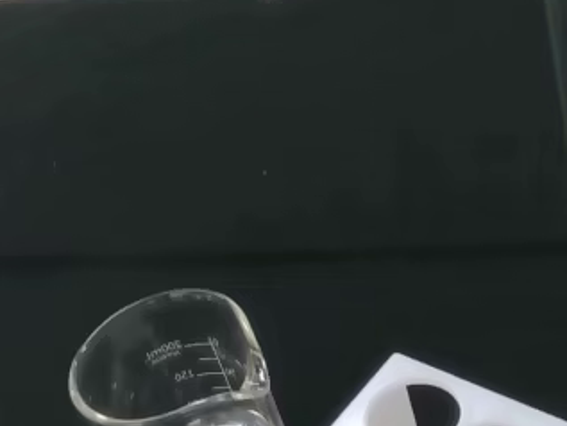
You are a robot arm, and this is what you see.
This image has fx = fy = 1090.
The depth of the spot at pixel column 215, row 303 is 418 mm.
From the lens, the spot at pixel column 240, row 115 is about 707 mm away.
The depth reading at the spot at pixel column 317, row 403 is 494 mm.
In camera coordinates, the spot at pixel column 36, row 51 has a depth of 854 mm.
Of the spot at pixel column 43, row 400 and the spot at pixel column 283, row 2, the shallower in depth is the spot at pixel column 43, row 400.
